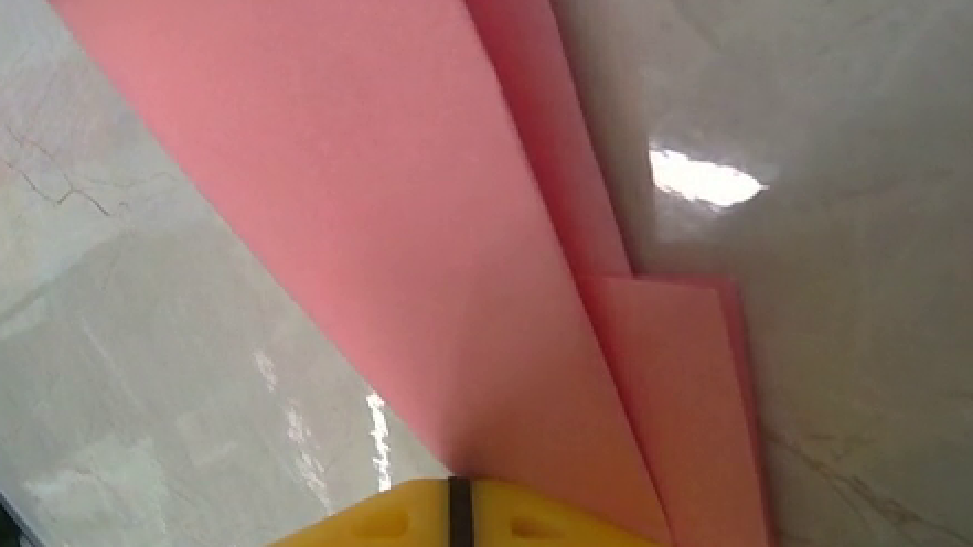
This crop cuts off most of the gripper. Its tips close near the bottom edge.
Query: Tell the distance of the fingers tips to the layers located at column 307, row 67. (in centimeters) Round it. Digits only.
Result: 5
